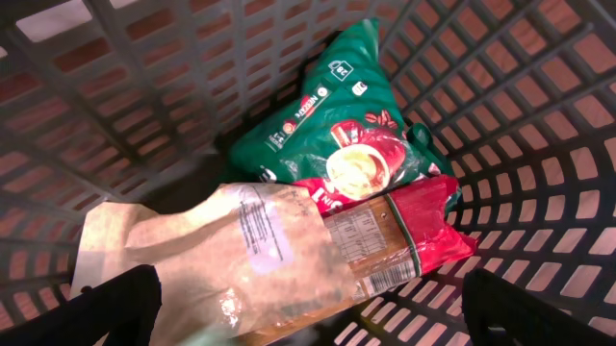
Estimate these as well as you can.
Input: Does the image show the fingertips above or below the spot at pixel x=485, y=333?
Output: Above
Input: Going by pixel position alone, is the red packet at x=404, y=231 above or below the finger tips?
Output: Above
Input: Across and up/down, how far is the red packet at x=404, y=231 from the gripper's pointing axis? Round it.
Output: 3 inches to the right, 3 inches down
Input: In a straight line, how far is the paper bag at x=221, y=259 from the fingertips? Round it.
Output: Approximately 6 inches
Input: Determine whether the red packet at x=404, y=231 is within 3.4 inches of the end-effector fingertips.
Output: No
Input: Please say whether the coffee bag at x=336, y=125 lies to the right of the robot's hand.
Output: Yes
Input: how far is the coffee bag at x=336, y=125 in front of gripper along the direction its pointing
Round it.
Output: Approximately 7 inches
